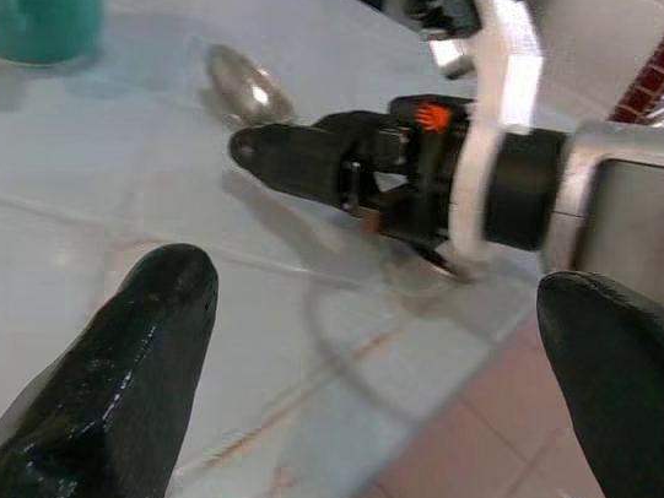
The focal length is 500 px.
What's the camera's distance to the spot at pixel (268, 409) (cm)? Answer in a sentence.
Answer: The depth is 16.1 centimeters.
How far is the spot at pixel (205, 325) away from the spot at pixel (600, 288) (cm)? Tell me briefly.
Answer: 7.2 centimeters or so.
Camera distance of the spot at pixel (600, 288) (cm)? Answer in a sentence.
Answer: That's 8.6 centimeters.
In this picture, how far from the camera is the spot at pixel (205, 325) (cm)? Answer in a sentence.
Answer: Its depth is about 9.5 centimeters.
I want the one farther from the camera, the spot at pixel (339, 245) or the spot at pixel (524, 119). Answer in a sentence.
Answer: The more distant is the spot at pixel (339, 245).
